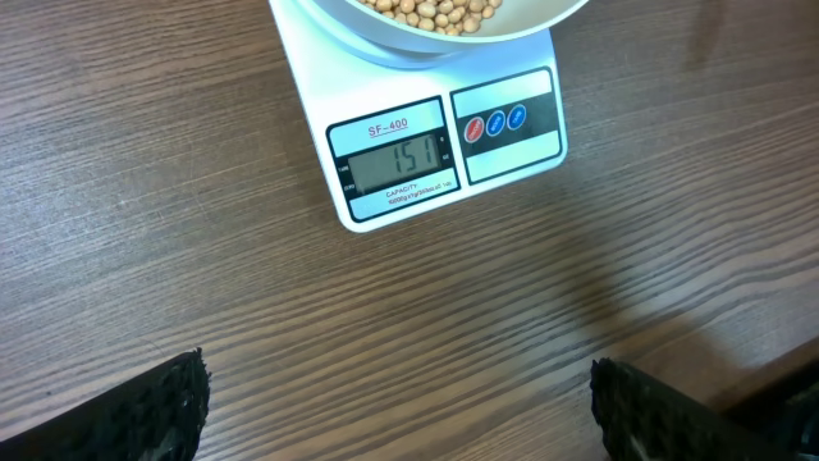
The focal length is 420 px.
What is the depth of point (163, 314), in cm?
22.6
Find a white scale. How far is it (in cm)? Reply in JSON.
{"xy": [439, 132], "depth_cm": 23.7}
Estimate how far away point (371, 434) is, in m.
0.267
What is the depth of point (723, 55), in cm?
30.9
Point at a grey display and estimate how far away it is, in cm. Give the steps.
Pixel: (397, 161)
Edge pixels: (354, 176), (436, 149)
Apparent span = sqrt((436 - 354)^2 + (176 - 149)^2) = 86 px
True span: about 5.0 cm
Distance from the camera = focal length * true span / apparent span = 420 * 5.0 / 86 = 24.4 cm
